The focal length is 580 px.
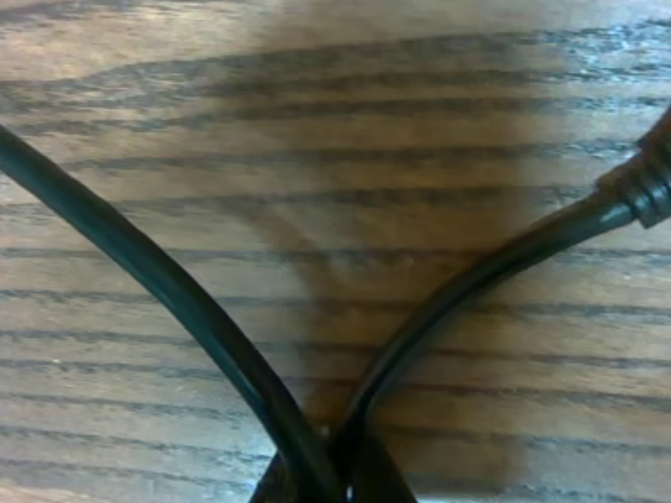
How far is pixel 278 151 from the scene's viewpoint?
0.090 m

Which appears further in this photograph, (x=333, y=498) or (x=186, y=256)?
(x=186, y=256)

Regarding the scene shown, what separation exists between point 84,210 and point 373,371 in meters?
0.049

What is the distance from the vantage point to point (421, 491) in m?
0.098

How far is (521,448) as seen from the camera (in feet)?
0.304

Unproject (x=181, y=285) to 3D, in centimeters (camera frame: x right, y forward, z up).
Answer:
(-2.0, 7.7, -0.4)

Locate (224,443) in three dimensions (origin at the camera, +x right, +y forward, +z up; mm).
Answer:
(-19, 103, -34)

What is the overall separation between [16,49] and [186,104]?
0.099ft

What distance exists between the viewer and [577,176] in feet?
0.270

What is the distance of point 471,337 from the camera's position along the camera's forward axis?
9.0 centimetres

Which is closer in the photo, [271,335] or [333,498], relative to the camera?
[333,498]

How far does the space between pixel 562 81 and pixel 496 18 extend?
1.3cm

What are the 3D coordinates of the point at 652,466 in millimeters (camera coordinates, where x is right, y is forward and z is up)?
(50, 89, -34)

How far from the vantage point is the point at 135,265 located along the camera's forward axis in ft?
0.254

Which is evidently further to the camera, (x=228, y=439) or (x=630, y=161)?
(x=228, y=439)

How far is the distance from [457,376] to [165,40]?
70mm

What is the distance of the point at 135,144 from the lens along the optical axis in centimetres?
9.4

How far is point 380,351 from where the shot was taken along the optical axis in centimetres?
9.3

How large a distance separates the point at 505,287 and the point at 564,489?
3.5 cm

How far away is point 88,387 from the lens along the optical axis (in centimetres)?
10.6

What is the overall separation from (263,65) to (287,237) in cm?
2.6
